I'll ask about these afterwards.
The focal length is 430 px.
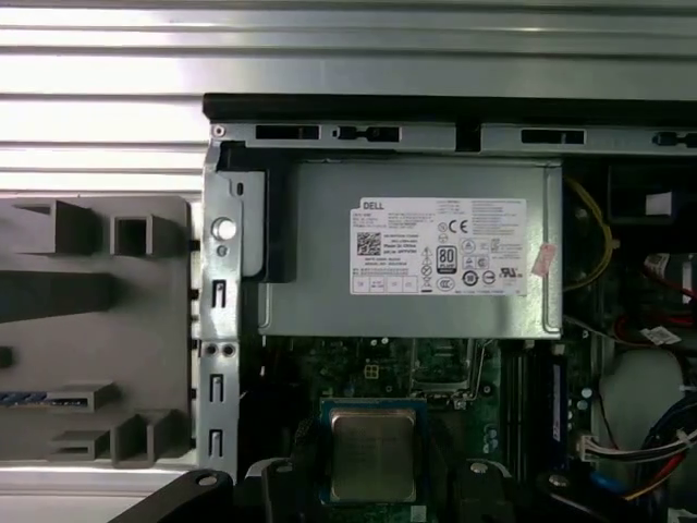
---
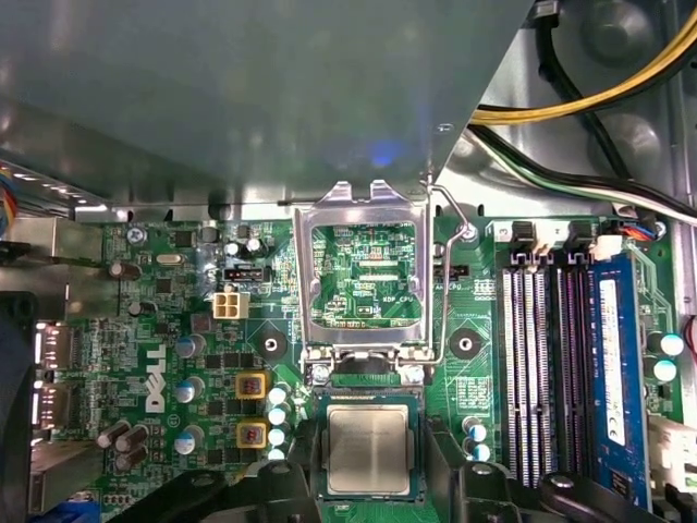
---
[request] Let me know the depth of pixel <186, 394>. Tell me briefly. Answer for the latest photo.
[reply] 0.161 metres or so.
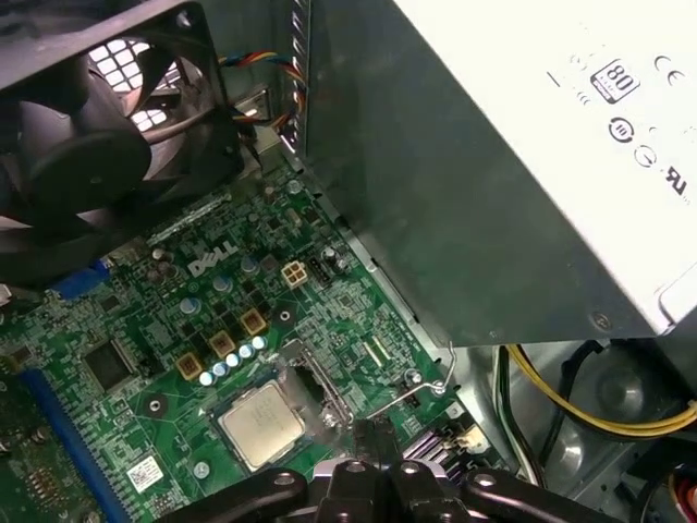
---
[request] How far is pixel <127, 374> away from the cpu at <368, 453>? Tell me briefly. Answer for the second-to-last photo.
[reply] It comes to 0.100 metres.
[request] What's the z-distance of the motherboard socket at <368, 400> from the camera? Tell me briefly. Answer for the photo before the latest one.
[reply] 0.160 metres, roughly.
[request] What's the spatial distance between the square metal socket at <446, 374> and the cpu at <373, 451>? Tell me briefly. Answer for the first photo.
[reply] My estimate is 0.196 metres.
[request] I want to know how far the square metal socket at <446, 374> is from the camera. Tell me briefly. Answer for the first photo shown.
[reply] It's roughly 0.329 metres from the lens.
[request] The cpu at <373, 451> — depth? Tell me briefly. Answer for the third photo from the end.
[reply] It's roughly 0.145 metres from the lens.
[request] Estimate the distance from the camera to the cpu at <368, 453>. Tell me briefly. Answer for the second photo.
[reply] It's roughly 0.158 metres from the lens.
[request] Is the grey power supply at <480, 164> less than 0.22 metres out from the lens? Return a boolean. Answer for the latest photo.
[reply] True
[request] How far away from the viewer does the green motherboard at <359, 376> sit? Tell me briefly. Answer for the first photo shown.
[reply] The green motherboard at <359, 376> sits about 0.328 metres away.
